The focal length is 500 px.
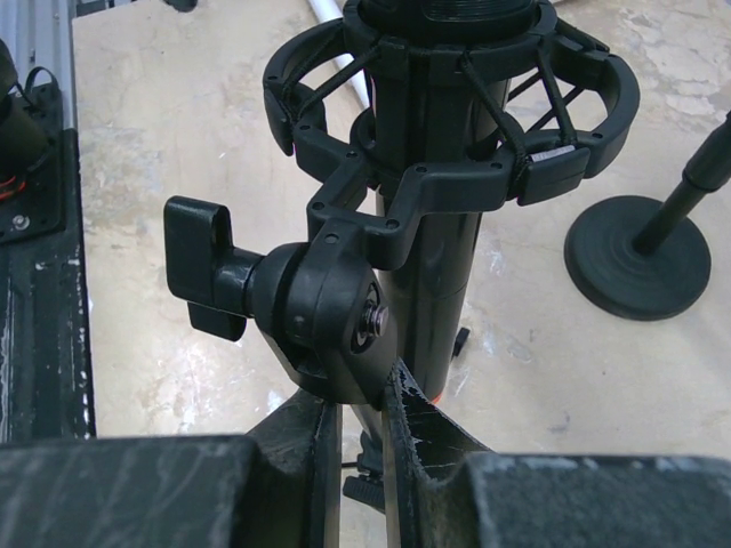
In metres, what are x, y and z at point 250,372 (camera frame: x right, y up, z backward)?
(-0.091, -0.078, -0.392)

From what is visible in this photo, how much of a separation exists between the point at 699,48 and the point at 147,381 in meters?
0.62

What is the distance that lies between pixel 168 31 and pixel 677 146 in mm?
565

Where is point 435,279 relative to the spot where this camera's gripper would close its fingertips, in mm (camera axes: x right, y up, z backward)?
(24, 26, -21)

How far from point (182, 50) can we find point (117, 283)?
0.30 meters

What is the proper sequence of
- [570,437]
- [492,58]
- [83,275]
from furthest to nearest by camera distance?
[83,275]
[570,437]
[492,58]

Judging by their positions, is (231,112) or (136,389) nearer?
(136,389)

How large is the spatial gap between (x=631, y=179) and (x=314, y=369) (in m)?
0.44

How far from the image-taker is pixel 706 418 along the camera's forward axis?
345mm

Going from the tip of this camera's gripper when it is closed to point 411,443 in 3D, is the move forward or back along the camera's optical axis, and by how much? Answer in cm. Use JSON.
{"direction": "back", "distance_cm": 6.8}

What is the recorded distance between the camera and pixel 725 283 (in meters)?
0.39

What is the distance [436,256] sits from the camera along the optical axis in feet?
0.53

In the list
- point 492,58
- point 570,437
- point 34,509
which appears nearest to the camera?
point 34,509

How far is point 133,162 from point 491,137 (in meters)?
0.47

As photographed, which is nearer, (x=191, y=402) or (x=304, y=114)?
(x=304, y=114)

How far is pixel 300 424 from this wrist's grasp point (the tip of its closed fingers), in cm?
5.9

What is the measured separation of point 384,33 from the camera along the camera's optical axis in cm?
11.4

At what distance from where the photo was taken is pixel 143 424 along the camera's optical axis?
1.251 feet

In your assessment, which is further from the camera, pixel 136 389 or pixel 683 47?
pixel 683 47

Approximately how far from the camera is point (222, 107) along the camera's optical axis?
52.4 centimetres

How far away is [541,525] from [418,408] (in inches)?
2.75

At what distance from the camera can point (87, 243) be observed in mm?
461

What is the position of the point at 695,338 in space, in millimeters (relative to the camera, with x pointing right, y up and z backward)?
(251, -49, -371)

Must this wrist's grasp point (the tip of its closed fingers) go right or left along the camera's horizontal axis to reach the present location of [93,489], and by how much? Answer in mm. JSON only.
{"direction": "left", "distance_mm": 17}

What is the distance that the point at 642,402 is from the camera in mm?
354

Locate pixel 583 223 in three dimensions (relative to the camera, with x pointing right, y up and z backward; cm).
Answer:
(18.2, 4.2, -41.1)

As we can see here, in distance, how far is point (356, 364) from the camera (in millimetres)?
83
